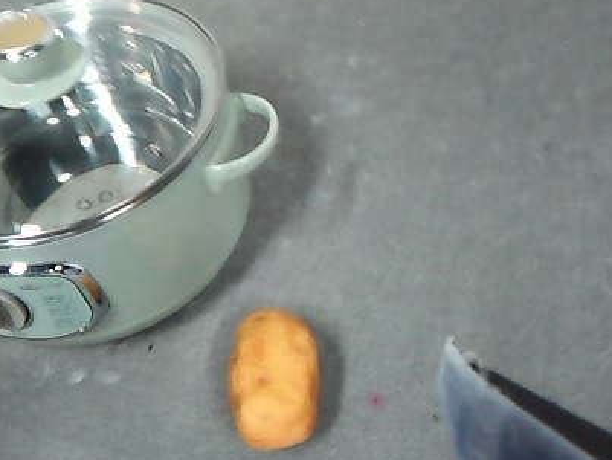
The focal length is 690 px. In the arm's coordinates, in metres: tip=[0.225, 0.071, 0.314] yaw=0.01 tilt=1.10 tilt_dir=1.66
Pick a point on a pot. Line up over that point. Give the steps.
Pot: at (113, 257)
Where the gripper would land: below the picture
Offset right in the picture ≈ -0.088 m
Offset up in the picture ≈ 0.187 m
Picture right, in the arm's axes = (cos(yaw), sin(yaw)) = (cos(0.01), sin(0.01)) = (1.000, 0.010)
Picture up, in the arm's axes = (-sin(yaw), cos(yaw)) = (-0.010, 1.000)
Move = offset right × picture right + offset up × picture up = -0.088 × (1.000, 0.010) + 0.187 × (-0.010, 1.000) = (-0.090, 0.186) m
Target = tip + move = (0.225, 0.071) + (-0.090, 0.186) = (0.135, 0.257) m
Distance to move = √((-0.090)² + 0.186²) = 0.207 m
Lined up before the move (within 0.02 m)? 0.207 ≥ 0.02, so no
